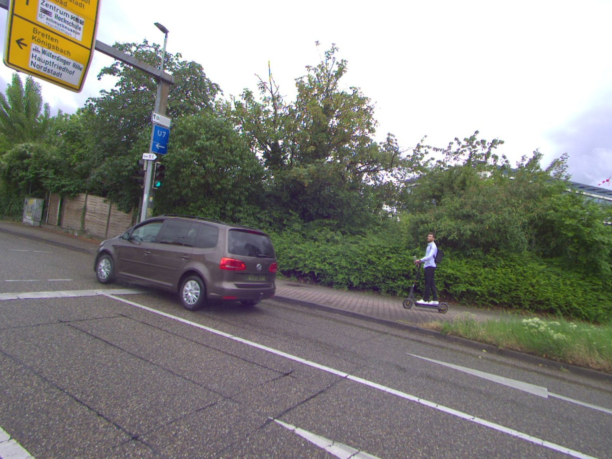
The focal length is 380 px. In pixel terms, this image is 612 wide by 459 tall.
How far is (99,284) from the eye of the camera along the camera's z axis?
326 inches

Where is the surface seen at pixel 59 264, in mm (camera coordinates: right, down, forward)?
(-6471, 890, 10309)

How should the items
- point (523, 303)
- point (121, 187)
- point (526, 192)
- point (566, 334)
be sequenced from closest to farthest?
1. point (566, 334)
2. point (523, 303)
3. point (526, 192)
4. point (121, 187)

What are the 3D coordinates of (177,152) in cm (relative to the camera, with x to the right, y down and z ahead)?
(-419, -241, 1267)

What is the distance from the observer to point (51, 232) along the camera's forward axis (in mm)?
18826

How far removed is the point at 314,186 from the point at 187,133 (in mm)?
4827

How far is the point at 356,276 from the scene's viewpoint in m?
12.3

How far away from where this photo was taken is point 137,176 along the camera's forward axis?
53.2 feet

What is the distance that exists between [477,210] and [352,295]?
208 inches

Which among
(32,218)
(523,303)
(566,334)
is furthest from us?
(32,218)

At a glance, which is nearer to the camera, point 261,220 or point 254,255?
point 254,255

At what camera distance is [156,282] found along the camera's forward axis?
7277 millimetres

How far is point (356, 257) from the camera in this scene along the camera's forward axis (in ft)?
40.6

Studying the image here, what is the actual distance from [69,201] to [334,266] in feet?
47.9

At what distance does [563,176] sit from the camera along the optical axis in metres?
15.8

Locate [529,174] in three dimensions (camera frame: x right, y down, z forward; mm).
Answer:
(9320, -2200, 15290)

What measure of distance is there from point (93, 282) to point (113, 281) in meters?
0.58

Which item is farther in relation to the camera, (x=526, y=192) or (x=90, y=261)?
(x=526, y=192)

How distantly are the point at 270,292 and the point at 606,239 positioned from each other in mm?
10206

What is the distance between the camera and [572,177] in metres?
13.2

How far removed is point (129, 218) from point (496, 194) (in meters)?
14.9

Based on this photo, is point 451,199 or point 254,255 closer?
point 254,255

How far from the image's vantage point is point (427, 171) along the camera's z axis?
16790mm
